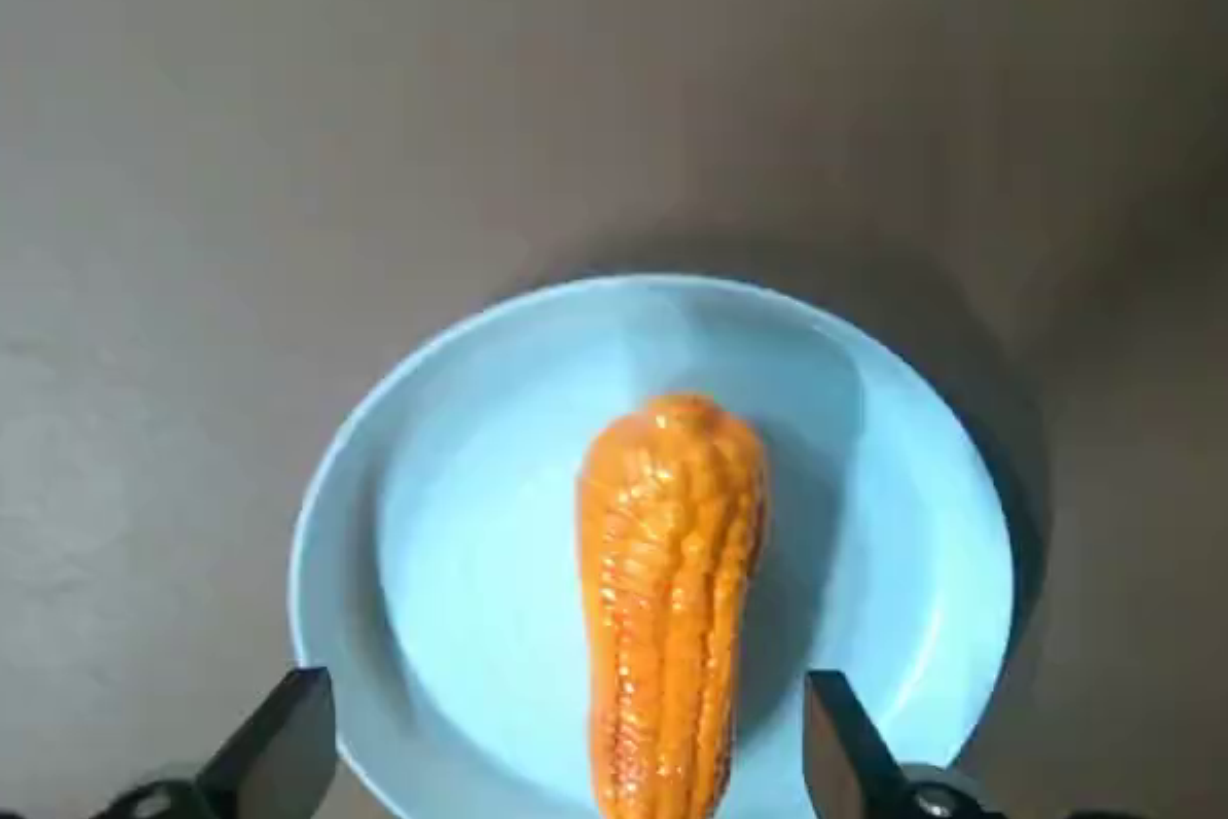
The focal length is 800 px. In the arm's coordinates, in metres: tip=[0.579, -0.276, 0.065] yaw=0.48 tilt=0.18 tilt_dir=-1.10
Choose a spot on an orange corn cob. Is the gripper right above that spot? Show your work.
Orange corn cob: at (671, 486)
Spot straight below the gripper: (580, 610)
Gap right in the image ≈ 0.020 m
Gap up in the image ≈ 0.034 m
Image right, in the arm's axes = (cos(yaw), sin(yaw)) = (cos(0.48), sin(0.48)) = (0.887, 0.462)
Image up, in the arm's axes = (-sin(yaw), cos(yaw)) = (-0.462, 0.887)
Move = gap right * image right + gap up * image up = 0.020 * (0.887, 0.462) + 0.034 * (-0.462, 0.887) = (0.002, 0.039) m
New position = tip + move = (0.579, -0.276) + (0.002, 0.039) = (0.581, -0.237) m
Distance to move = sqrt(0.002^2 + 0.039^2) = 0.039 m
Lined up (within 0.02 m)? 0.039 >= 0.02, so no
